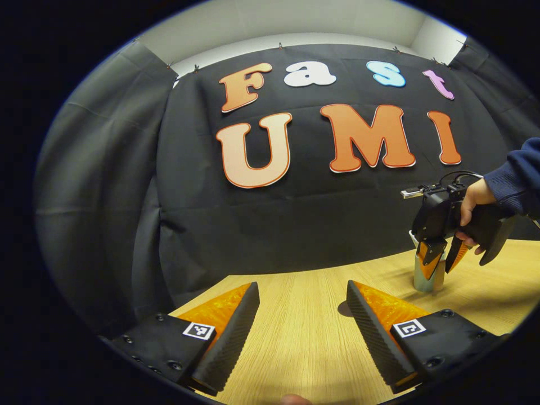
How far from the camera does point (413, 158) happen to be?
47.0 cm

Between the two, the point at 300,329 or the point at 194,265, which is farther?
the point at 194,265

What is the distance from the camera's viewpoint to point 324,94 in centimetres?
53.5

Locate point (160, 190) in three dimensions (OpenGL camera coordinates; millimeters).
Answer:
(-467, 58, -661)

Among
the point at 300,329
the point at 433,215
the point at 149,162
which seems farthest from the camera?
the point at 149,162

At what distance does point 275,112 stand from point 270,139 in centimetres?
12.6

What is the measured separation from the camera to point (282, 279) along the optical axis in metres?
0.50

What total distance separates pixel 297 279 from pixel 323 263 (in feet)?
0.39

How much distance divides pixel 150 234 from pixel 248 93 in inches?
27.91

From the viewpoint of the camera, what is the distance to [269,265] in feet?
1.90

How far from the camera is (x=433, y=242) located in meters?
0.17

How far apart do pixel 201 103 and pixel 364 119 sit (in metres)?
0.67

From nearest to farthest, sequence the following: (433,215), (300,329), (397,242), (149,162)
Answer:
(433,215), (300,329), (397,242), (149,162)

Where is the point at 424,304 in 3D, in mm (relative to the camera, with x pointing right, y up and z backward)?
(261, -210, -176)

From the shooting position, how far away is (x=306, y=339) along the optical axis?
7.66 inches

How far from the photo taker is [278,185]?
1.868 ft

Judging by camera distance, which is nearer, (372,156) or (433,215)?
(433,215)

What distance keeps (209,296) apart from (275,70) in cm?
95.7

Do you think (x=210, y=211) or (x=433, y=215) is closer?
(x=433, y=215)

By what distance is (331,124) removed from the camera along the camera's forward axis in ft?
1.75

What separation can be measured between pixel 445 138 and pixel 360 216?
1.832ft

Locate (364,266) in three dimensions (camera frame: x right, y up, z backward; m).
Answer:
(0.283, -0.229, -0.467)

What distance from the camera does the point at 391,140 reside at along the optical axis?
487mm
